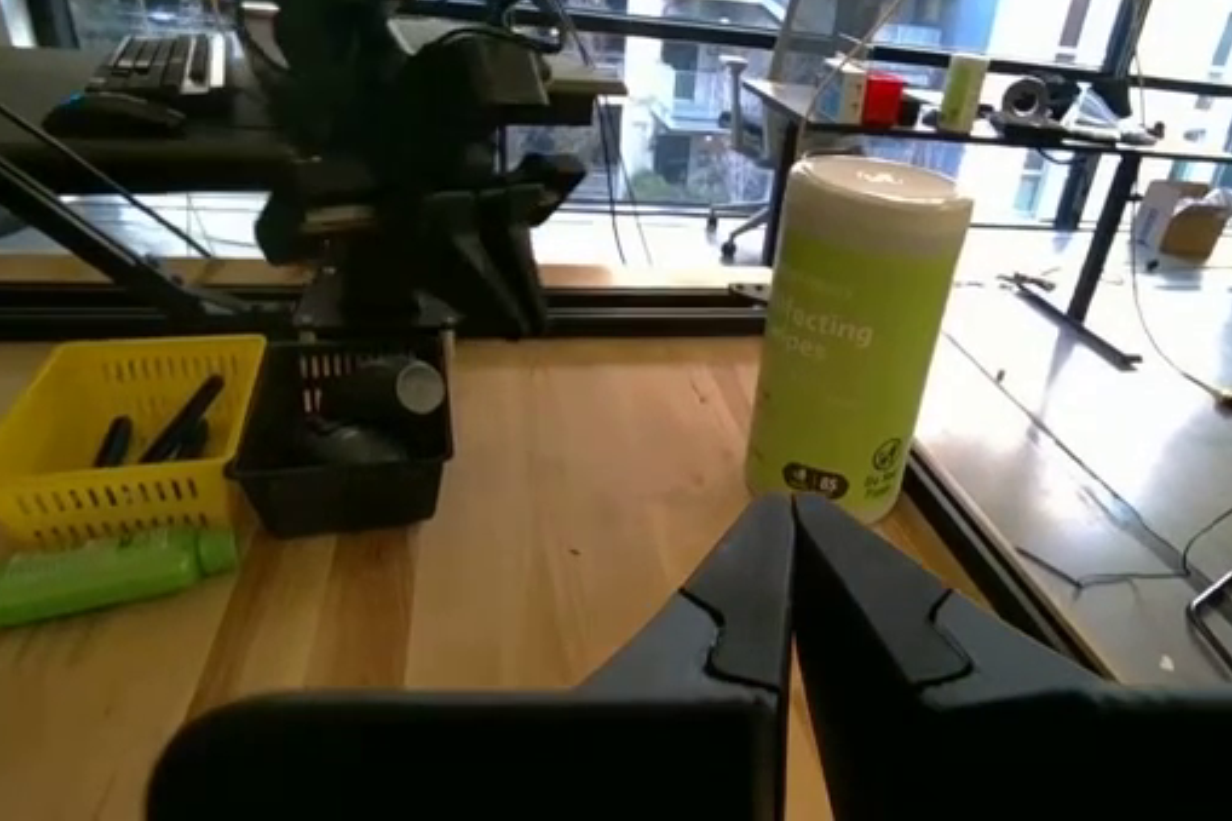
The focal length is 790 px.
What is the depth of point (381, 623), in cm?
39.1
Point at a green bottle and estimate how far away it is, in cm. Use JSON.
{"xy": [44, 587], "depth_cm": 35.8}
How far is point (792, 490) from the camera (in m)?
0.493
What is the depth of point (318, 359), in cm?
52.9
